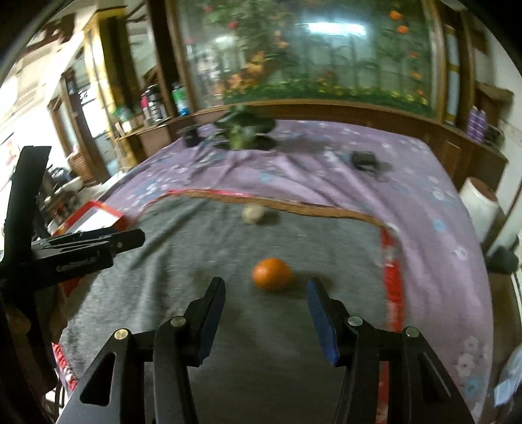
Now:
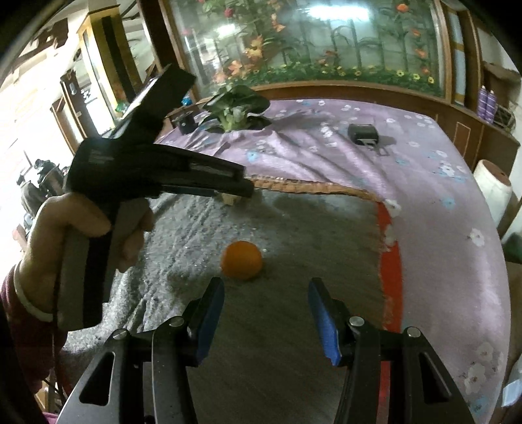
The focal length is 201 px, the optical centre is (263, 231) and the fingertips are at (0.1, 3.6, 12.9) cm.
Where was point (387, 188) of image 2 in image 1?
[387, 213]
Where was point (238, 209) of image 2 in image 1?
[260, 229]
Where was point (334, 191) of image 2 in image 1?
[344, 216]
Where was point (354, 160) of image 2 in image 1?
[357, 186]
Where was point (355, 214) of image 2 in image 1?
[362, 235]
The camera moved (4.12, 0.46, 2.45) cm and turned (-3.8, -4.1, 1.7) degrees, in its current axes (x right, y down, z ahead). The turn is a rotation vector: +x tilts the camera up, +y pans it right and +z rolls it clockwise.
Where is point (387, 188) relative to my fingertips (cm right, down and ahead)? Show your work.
Same point in image 1: (387, 213)
Lens distortion: too large to triangulate
Depth by eye ≈ 20.5 cm
Right of the camera ≈ 14.9 cm
Down from the camera ≈ -5.3 cm
Offset = (right, down, depth) − fingertips = (14.9, -5.3, 20.5) − (0.1, 3.6, 12.9) = (14.8, -8.9, 7.6) cm
Would the fingertips close on that exact spot? no
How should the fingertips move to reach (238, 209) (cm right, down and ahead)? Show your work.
Same point in image 1: (260, 229)
Lens distortion: small
Without the rotation = (260, 229) rotated by (3.8, 4.1, -1.7) degrees = (274, 215)
Parallax in x = 274 − 238 = 36 px
Pixels from centre = 274 − 263 = 11 px
Depth = (focal length × move right − pixels from centre × move ahead) / parallax = (201 × 4.12 − 11 × 2.45) / 36 = (828.12 − 26.95) / 36 = 801.17 / 36 = 22.3 cm
Right of the camera = (x − centre x) × depth / focal length = (238 − 263) × 22.3 / 201 = -2.8 cm
Down from the camera = (y − centre y) × depth / focal length = (209 − 231) × 22.3 / 201 = -2.4 cm
Offset = (right, down, depth) − fingertips = (-2.8, -2.4, 22.3) − (0.1, 3.6, 12.9) = (-2.9, -6.0, 9.4) cm
Would the fingertips close on that exact spot? no
